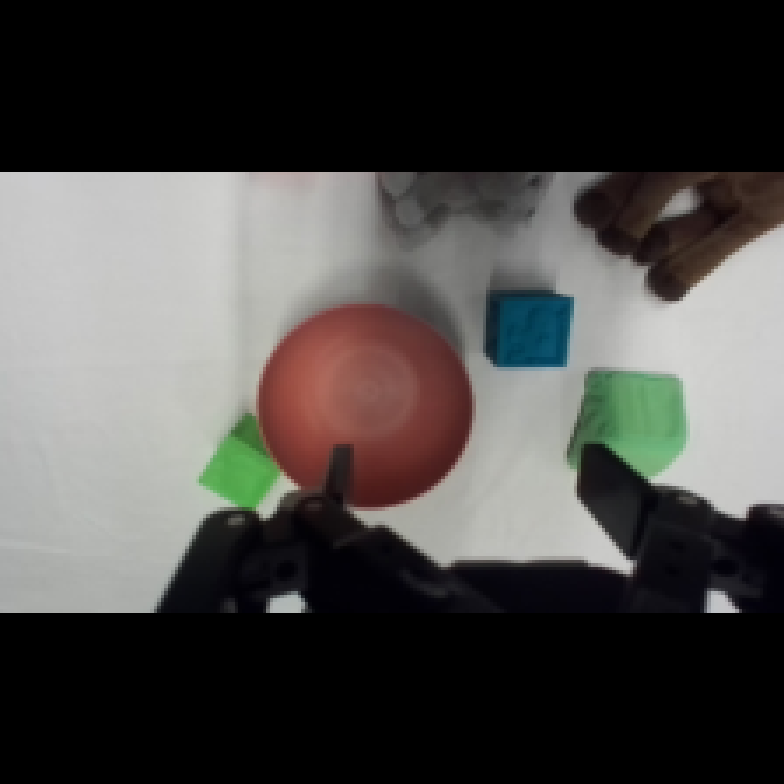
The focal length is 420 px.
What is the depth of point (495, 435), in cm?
41.4
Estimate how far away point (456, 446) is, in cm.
36.3
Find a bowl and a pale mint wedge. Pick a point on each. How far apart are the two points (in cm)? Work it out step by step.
Bowl: at (365, 404), depth ≈ 40.6 cm
Pale mint wedge: at (635, 418), depth ≈ 36.4 cm
Offset across the image ≈ 23.5 cm
Depth offset = 40.6 - 36.4 = 4.2 cm
Distance = sqrt(offset across the image^2 + depth offset^2) = sqrt(23.5^2 + 4.2^2) = 23.9 cm
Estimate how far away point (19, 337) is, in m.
0.392
